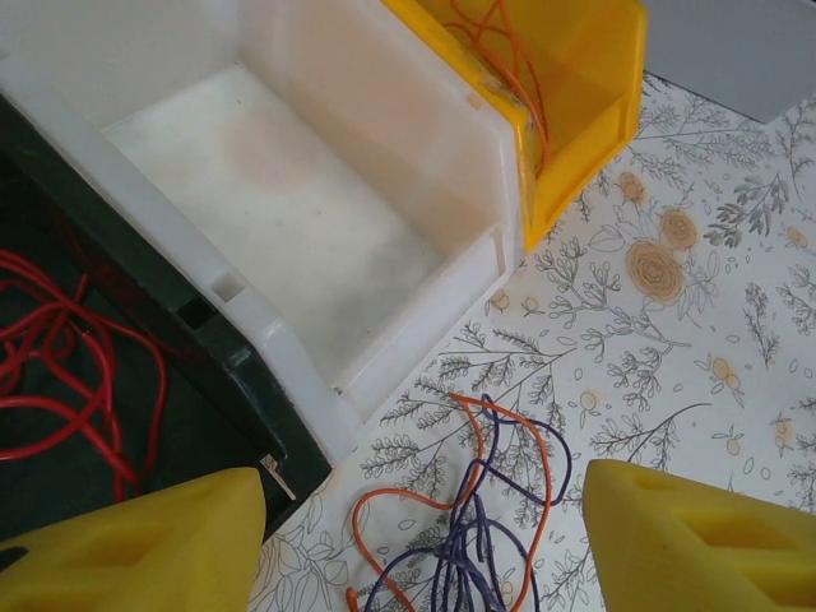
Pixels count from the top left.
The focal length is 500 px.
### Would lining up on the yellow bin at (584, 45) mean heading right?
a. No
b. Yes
b.

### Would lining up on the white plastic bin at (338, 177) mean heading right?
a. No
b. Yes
a.

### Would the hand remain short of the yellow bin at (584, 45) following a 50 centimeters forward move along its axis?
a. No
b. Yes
a.

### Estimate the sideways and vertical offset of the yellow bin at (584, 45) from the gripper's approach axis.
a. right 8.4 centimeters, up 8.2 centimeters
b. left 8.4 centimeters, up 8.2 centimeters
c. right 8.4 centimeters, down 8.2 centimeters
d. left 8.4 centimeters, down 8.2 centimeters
a.

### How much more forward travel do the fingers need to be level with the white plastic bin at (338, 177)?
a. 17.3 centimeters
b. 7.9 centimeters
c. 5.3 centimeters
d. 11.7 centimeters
a.

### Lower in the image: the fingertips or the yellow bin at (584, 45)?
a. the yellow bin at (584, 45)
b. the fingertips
b.

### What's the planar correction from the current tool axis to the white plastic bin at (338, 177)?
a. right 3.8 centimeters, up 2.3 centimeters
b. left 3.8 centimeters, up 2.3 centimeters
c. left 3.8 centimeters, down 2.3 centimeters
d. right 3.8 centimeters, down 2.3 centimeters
b.

